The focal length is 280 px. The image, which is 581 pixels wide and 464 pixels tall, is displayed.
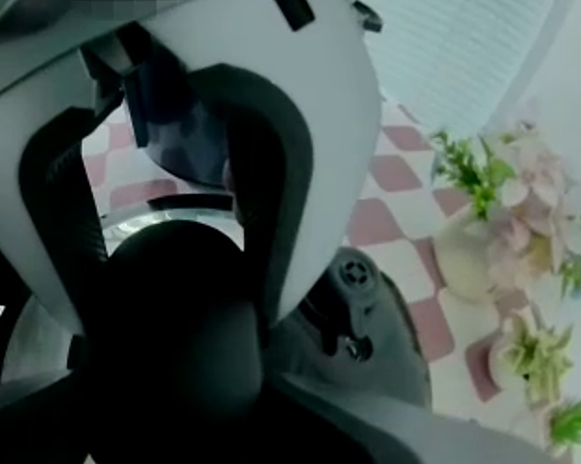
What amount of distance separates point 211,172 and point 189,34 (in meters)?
0.24

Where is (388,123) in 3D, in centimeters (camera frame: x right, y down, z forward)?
(17.5, -18.1, 50.0)

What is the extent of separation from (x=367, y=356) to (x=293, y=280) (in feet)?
0.15

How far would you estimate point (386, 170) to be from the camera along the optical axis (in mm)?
422

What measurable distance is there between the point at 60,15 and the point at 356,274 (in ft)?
0.47

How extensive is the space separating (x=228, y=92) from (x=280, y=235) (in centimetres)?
5.0

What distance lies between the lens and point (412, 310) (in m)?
0.31

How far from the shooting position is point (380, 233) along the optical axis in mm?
352

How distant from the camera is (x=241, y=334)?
0.09 meters

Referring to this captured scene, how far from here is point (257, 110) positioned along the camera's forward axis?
75 mm

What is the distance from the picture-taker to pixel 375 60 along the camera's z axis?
606 millimetres

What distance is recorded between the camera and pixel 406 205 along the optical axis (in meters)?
0.39

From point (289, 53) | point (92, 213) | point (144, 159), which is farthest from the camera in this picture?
point (144, 159)

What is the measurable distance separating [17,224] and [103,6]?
0.07m

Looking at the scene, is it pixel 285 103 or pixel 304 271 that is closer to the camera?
pixel 285 103

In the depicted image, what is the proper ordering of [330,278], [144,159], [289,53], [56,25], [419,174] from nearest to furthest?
[56,25] → [289,53] → [330,278] → [144,159] → [419,174]

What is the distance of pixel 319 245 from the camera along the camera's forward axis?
10.7 cm

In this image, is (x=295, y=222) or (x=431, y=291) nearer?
(x=295, y=222)

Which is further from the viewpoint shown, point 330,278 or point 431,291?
point 431,291

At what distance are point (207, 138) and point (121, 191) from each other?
13.0cm

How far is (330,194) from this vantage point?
96 mm

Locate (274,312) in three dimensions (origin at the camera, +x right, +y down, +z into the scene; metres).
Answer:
(-0.005, 0.028, 0.100)

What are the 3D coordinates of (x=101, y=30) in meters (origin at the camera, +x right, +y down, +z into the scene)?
(-0.038, -0.048, 0.047)
